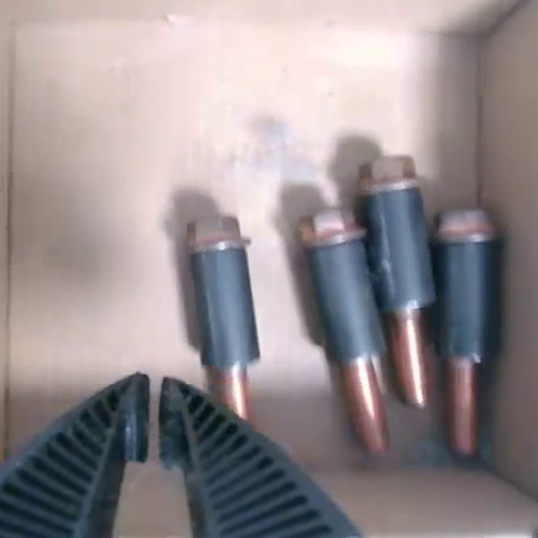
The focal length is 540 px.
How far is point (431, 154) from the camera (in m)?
0.172
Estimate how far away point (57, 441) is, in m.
0.098
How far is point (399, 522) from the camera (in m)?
0.138
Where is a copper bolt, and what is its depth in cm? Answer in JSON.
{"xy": [359, 377], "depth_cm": 16.4}
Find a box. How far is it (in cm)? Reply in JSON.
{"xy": [93, 123], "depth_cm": 17.2}
